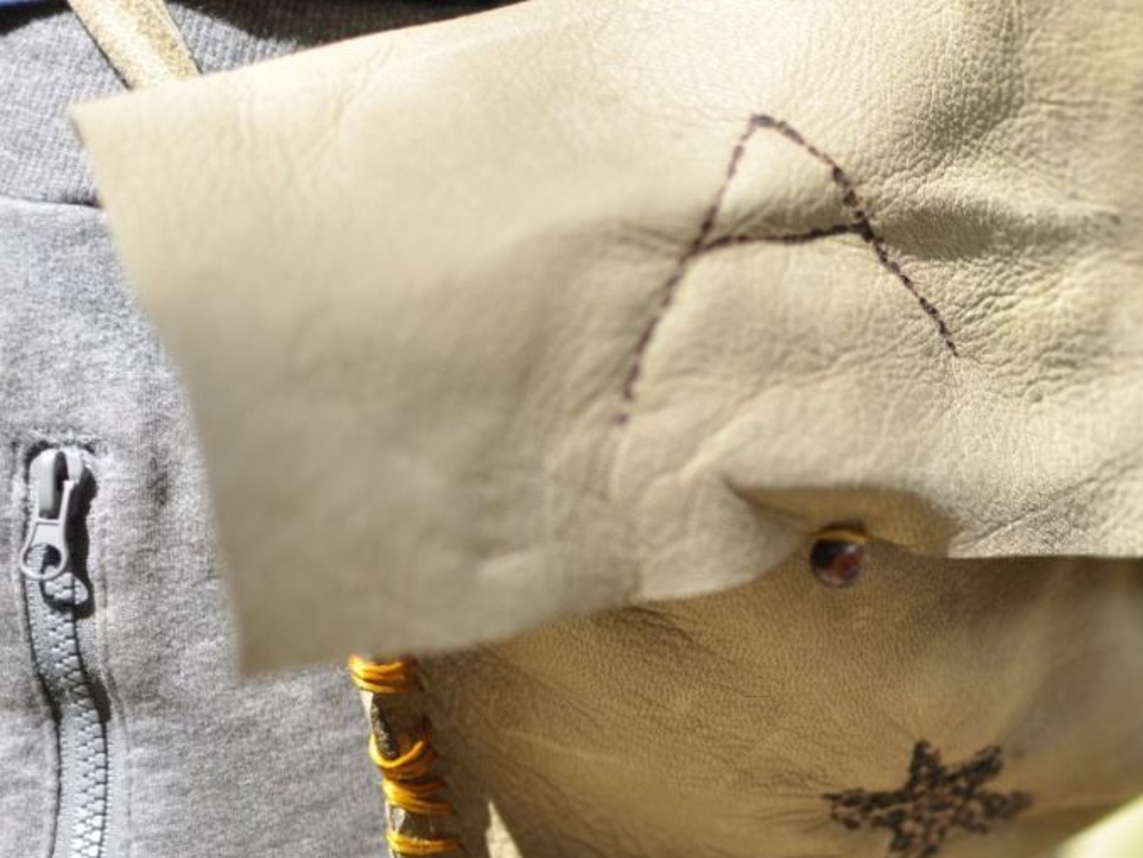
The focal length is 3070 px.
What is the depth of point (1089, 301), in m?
0.661
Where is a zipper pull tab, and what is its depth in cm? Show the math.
Pixel: (53, 512)
Edges: (43, 581), (63, 450)
Apparent size = √((63 - 43)² + (581 - 450)²) = 133 px
True size ≈ 2.6 cm
Distance = focal length × true size / apparent size = 3070 × 2.6 / 133 = 60.0 cm
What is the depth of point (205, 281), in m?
0.546
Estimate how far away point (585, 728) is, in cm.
62.6
